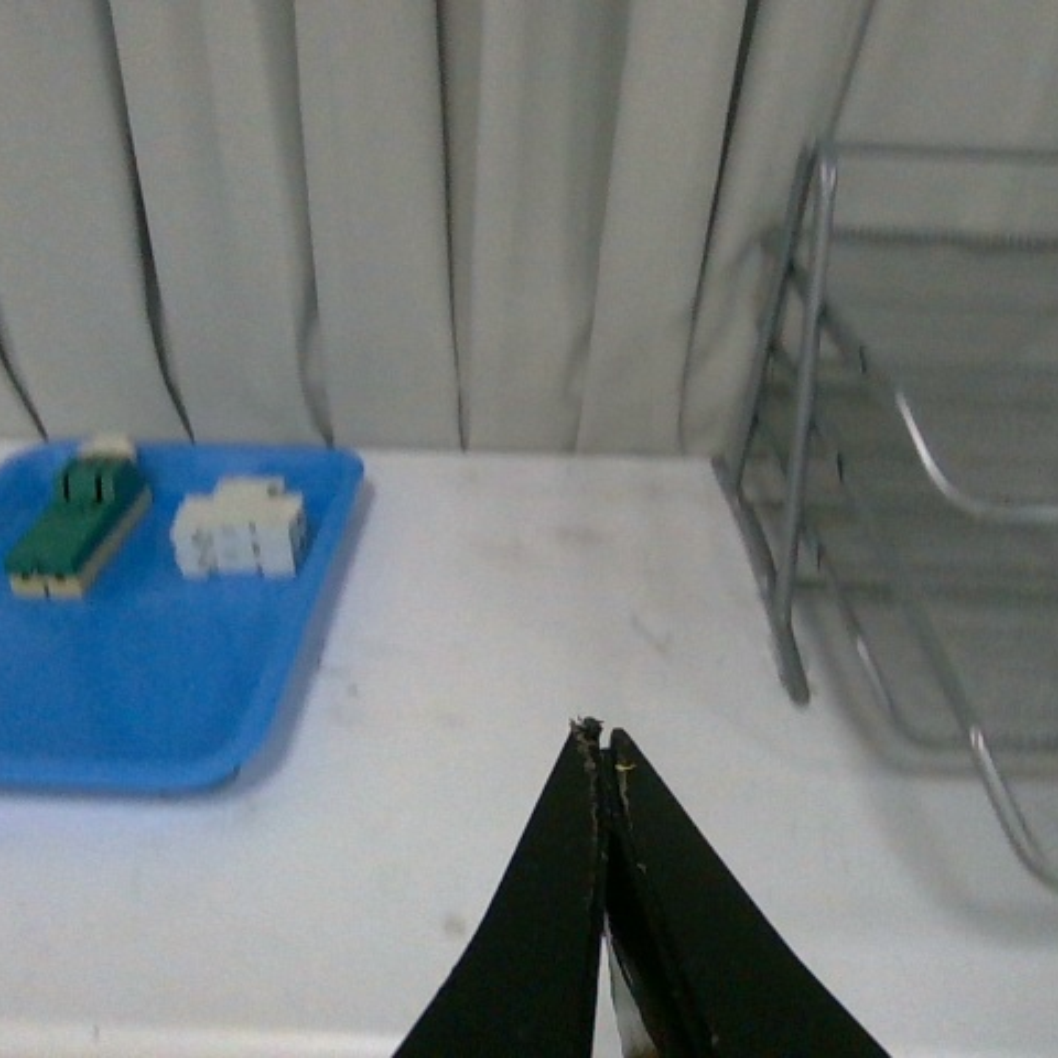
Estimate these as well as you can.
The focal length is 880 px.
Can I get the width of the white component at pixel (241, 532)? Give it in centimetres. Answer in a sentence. A grasp on the white component at pixel (241, 532) requires a jaw opening of about 8.4 centimetres.
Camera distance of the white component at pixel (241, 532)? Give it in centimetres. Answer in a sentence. The distance between the lens and the white component at pixel (241, 532) is 56.8 centimetres.
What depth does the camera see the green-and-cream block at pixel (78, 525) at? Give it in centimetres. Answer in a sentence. The green-and-cream block at pixel (78, 525) sits 58.0 centimetres from the camera.
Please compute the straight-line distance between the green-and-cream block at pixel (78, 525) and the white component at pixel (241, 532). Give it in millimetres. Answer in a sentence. The Euclidean distance from the green-and-cream block at pixel (78, 525) to the white component at pixel (241, 532) measures 113 millimetres.
